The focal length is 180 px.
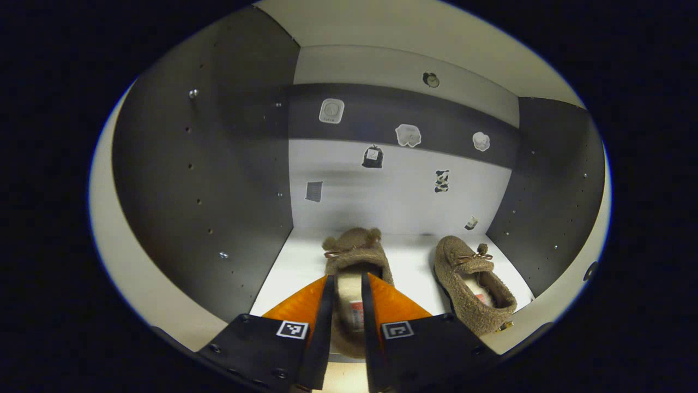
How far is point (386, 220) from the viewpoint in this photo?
1.244ft

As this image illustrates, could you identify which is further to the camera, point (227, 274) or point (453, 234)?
point (453, 234)

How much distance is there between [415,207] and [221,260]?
1.169 feet

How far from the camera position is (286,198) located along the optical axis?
0.331 meters

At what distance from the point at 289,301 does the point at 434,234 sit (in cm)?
38.8

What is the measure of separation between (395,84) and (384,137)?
0.118 meters

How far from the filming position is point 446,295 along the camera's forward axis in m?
0.205

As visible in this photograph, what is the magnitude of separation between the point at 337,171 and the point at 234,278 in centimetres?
27.2

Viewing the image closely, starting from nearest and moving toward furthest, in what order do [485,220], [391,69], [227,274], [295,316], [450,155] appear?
[295,316] < [227,274] < [391,69] < [450,155] < [485,220]

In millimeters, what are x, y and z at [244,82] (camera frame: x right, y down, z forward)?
(-114, -145, 123)

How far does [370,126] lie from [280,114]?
159 millimetres

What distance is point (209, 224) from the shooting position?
120 mm

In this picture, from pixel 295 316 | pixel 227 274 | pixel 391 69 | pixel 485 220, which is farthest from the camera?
pixel 485 220

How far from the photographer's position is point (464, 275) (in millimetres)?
184

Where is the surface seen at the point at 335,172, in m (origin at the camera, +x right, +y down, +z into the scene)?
(-0.025, -0.059, 0.338)

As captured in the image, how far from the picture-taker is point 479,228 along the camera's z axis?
1.203 ft

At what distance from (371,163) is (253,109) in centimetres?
22.9

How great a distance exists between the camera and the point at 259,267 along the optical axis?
0.216 m

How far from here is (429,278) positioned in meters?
0.249

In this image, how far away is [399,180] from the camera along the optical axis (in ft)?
1.088

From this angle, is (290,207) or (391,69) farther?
(290,207)

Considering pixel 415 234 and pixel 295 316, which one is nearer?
pixel 295 316

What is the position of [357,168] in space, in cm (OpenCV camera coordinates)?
(1.8, -6.6, 33.0)
